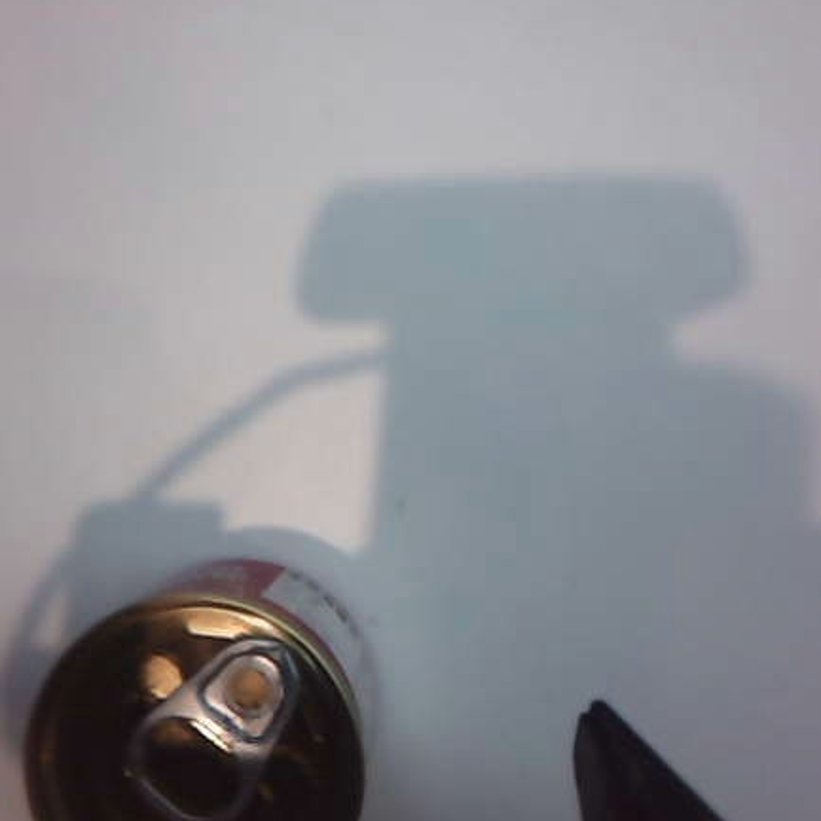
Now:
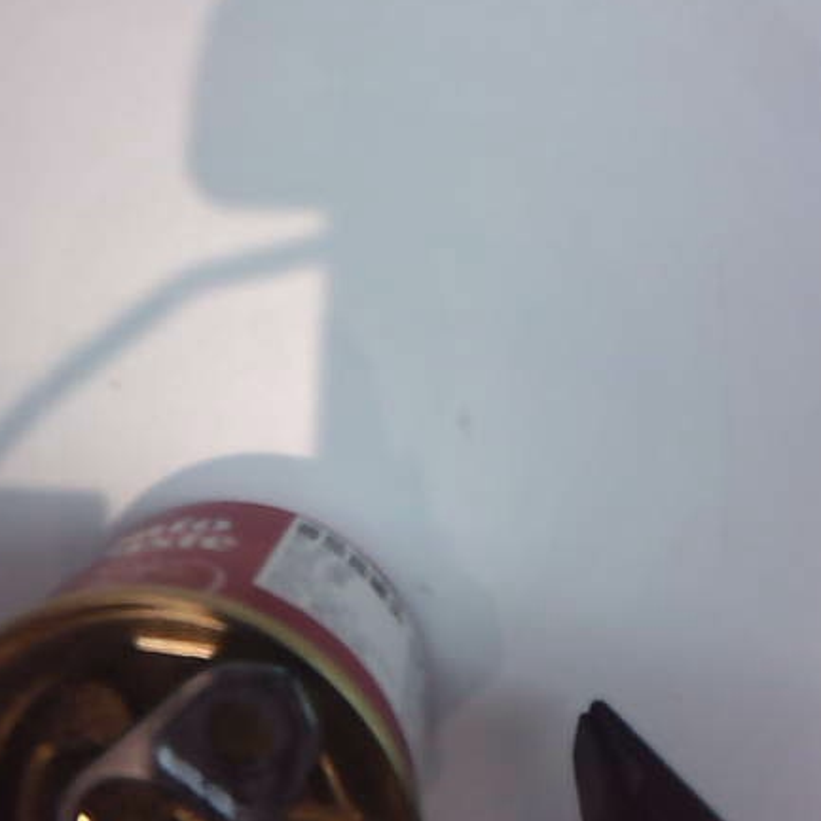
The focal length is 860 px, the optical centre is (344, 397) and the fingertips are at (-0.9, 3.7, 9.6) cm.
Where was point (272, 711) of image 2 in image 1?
[272, 672]
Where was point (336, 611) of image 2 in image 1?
[314, 619]
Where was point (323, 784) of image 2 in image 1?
[302, 726]
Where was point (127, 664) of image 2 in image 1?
[183, 644]
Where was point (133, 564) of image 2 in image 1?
[187, 584]
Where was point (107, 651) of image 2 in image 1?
[171, 635]
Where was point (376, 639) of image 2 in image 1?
[339, 640]
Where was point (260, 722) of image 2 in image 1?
[264, 679]
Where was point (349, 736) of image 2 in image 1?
[320, 690]
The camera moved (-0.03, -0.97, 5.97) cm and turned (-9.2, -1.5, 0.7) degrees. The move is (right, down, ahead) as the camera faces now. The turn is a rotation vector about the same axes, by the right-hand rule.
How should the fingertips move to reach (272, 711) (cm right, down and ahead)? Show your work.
Same point in image 1: (272, 672)
Lens distortion: small
Without the rotation = (272, 672) rotated by (9.2, 1.5, -0.7) degrees = (299, 526)
Shift in y = 526 - 711 = -185 px
Pixels from centre = 526 - 397 = 129 px
Depth = (focal length × move down - pixels from centre × move ahead) / shift = (860 × (-0.97) - 129 × 5.97) / (-185) = (-834.2 - 770.13) / (-185) = -1604.33 / (-185) = 8.7 cm
Right of the camera = (x - centre x) × depth / focal length = (272 - 344) × 8.7 / 860 = -0.7 cm
Down from the camera = (y - centre y) × depth / focal length = (711 - 397) × 8.7 / 860 = 3.2 cm
Offset = (right, down, depth) - fingertips = (-0.7, 3.2, 8.7) - (-0.9, 3.7, 9.6) = (0.2, -0.5, -0.9) cm
Would the fingertips close on that exact spot? yes
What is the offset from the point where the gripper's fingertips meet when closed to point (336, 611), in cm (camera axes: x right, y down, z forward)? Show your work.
Same point in image 1: (314, 619)
Lens distortion: small
Without the rotation = (314, 619) rotated by (9.2, 1.5, -0.7) degrees = (339, 477)
Shift in y = 477 - 611 = -134 px
Pixels from centre = 477 - 397 = 80 px
Depth = (focal length × move down - pixels from centre × move ahead) / shift = (860 × (-0.97) - 80 × 5.97) / (-134) = (-834.2 - 477.6) / (-134) = -1311.8 / (-134) = 9.8 cm
Right of the camera = (x - centre x) × depth / focal length = (336 - 344) × 9.8 / 860 = -0.1 cm
Down from the camera = (y - centre y) × depth / focal length = (611 - 397) × 9.8 / 860 = 2.4 cm
Offset = (right, down, depth) - fingertips = (-0.1, 2.4, 9.8) - (-0.9, 3.7, 9.6) = (0.8, -1.3, 0.2) cm
Would the fingertips close on that exact spot? maybe
